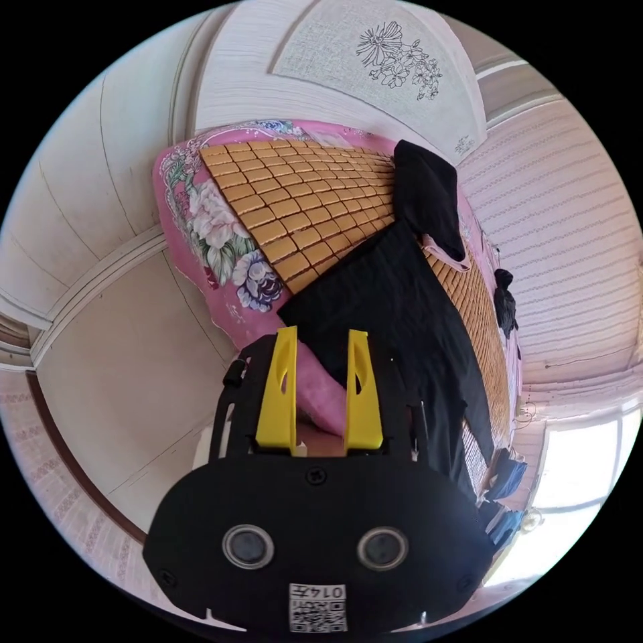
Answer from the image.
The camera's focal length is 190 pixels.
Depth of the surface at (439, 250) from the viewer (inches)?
Approximately 13 in.
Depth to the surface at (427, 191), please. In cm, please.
Approximately 31 cm.
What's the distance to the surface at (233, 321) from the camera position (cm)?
Approximately 24 cm.
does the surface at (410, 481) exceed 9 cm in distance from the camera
No.
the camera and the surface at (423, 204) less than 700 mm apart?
Yes.
